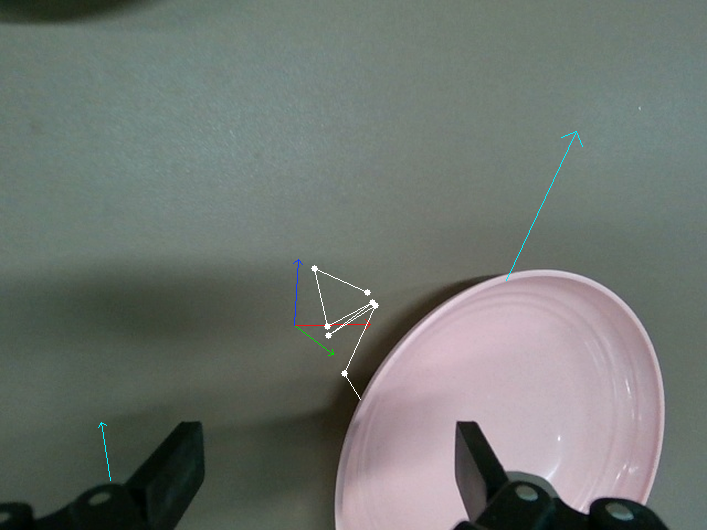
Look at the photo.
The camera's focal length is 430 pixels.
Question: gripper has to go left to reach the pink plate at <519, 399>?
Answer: no

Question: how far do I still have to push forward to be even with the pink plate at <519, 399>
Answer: 0.071 metres

